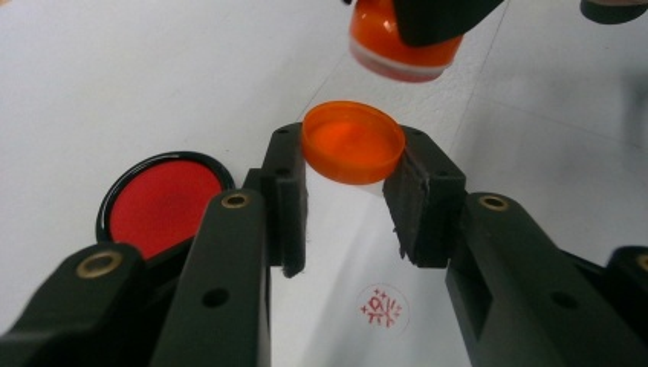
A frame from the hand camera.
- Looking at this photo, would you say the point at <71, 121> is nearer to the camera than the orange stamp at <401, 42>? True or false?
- false
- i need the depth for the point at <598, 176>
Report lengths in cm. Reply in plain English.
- The range from the camera to the point at <598, 176> is 18.0 centimeters.
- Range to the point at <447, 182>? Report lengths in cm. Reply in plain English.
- The estimated depth of the point at <447, 182> from the camera is 7.6 centimeters.
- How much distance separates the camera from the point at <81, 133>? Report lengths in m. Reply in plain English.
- Measured from the camera, the point at <81, 133> is 0.206 meters away.
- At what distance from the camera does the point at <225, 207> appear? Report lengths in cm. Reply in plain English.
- Looking through the camera, the point at <225, 207> is about 7.2 centimeters away.
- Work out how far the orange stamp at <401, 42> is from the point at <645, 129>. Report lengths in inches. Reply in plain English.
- The 3D distance between the orange stamp at <401, 42> and the point at <645, 129> comes to 8.6 inches.
